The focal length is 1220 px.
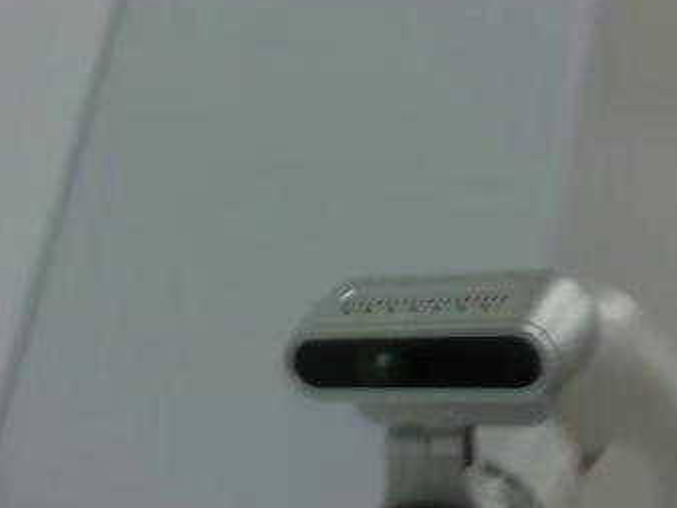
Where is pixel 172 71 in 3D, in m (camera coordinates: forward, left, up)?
(0.953, 0.130, 0.143)

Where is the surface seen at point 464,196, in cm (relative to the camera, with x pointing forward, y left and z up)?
(92.8, -9.4, 4.3)

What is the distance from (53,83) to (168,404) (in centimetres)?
25.0

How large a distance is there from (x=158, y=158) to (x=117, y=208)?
0.164 ft

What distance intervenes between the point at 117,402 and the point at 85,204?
0.154 meters

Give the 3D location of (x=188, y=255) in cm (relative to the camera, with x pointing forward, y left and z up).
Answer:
(91.9, 11.3, -0.1)

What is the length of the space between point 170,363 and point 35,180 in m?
0.167

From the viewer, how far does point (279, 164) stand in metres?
0.935

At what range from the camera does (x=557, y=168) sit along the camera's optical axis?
0.934 m

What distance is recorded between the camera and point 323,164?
935 millimetres

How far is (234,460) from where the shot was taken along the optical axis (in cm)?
88.2

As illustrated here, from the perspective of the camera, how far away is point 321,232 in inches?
36.28

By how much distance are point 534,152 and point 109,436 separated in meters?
0.380

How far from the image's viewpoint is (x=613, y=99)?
1.770 m

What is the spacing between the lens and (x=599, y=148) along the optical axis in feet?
5.757

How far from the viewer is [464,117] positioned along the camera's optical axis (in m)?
0.943

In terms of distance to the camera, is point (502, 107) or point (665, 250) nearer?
point (502, 107)

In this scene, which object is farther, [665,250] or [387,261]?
[665,250]

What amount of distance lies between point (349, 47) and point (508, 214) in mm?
179

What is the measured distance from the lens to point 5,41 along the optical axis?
0.808 meters

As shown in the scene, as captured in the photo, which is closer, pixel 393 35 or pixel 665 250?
pixel 393 35
